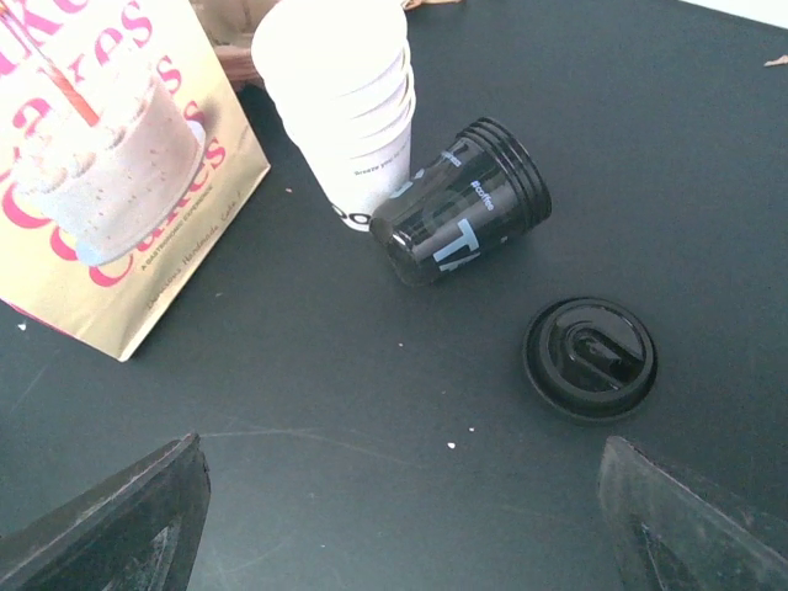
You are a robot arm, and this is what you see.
claw tip to the black lid distance - 24.8 centimeters
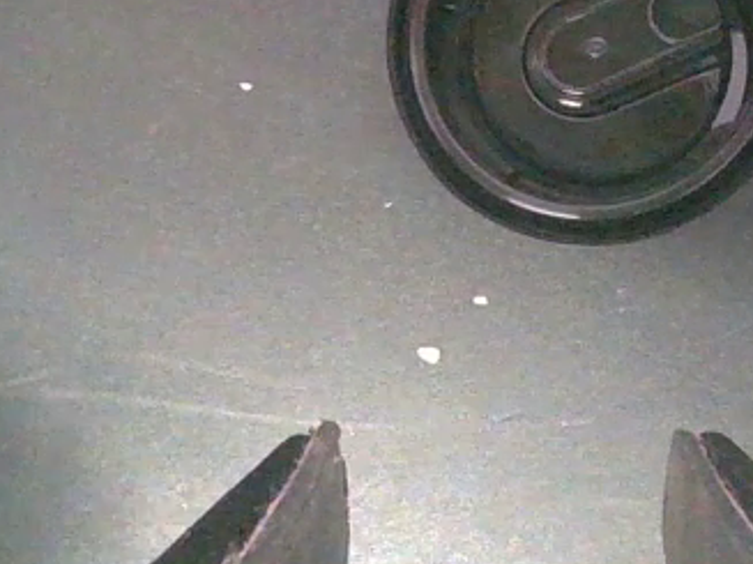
claw tip to the black lid distance - 12.9 centimeters
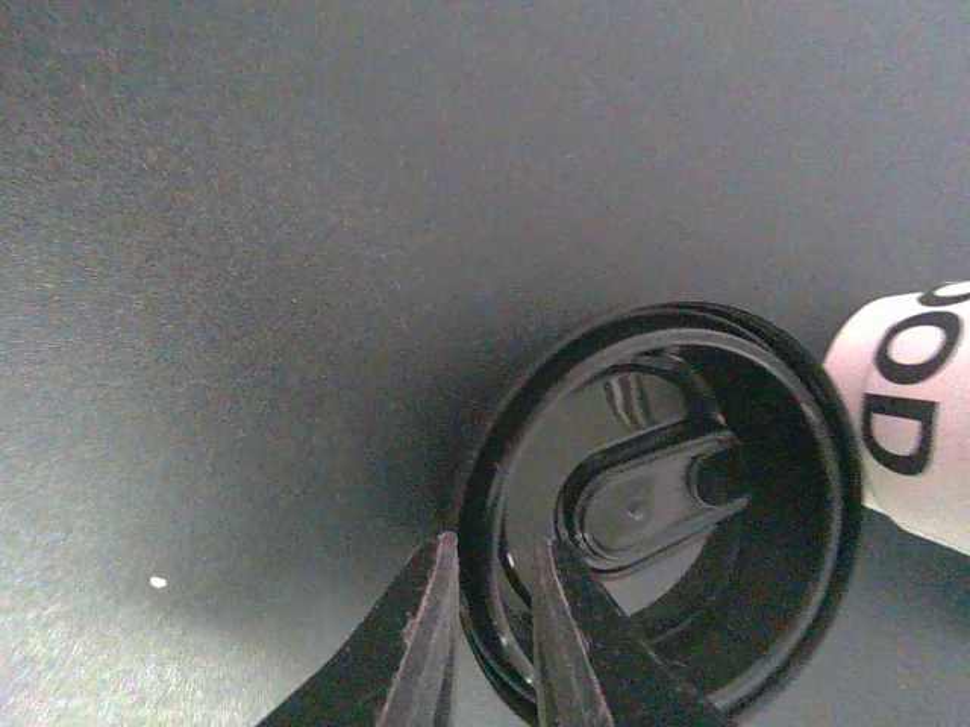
claw tip to the white cup distance - 9.9 centimeters
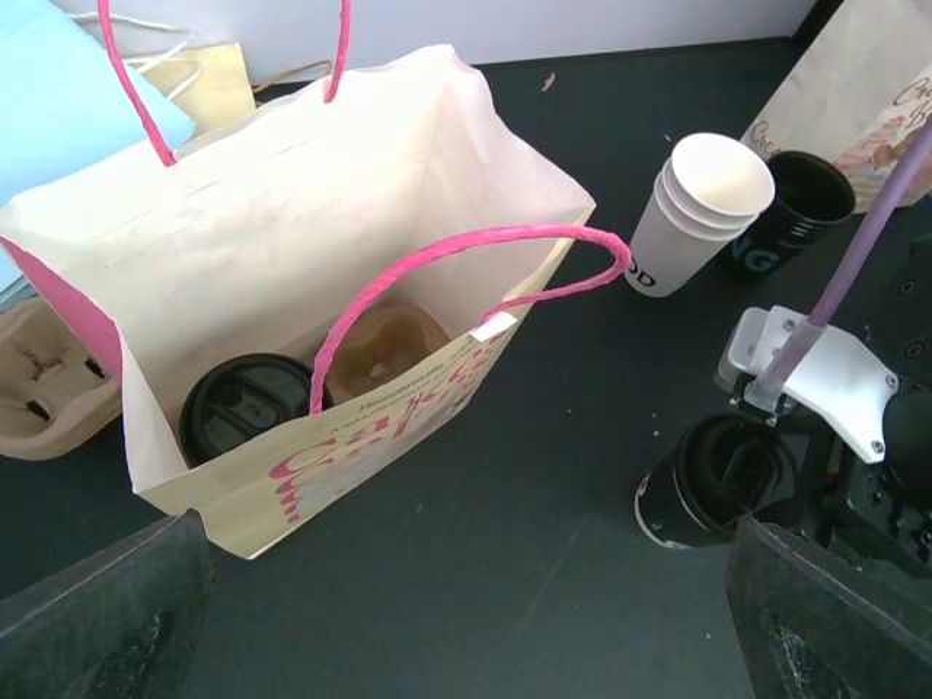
claw tip to the bag at (291, 219) distance - 25.8 centimeters
